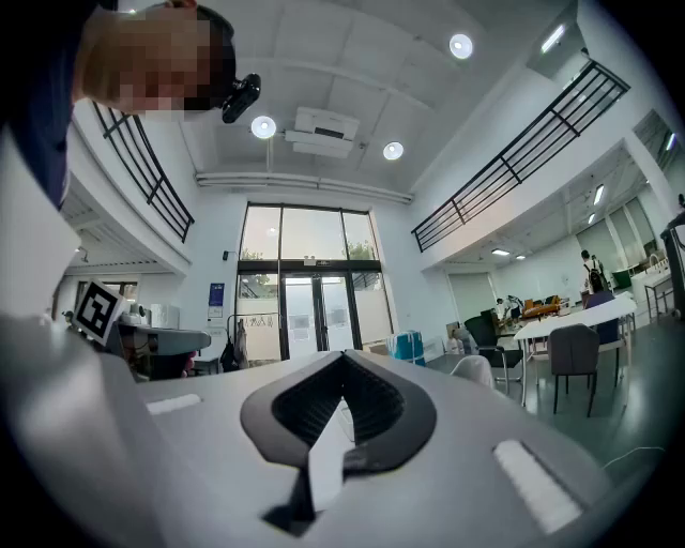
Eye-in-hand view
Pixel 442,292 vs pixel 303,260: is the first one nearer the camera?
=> no
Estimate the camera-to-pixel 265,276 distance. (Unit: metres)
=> 3.22
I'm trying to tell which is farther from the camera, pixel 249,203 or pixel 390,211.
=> pixel 390,211
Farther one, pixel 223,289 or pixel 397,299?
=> pixel 397,299
